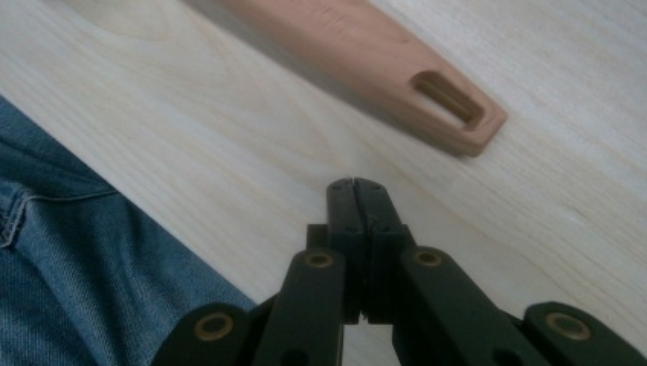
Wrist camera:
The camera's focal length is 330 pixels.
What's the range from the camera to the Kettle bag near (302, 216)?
The camera can't see the Kettle bag from here.
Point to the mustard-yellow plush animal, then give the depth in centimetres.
This photo doesn't show any mustard-yellow plush animal.
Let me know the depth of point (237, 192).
~12.8 cm
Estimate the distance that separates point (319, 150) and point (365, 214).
~4.5 cm
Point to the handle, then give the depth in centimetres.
(382, 61), 10.6 cm
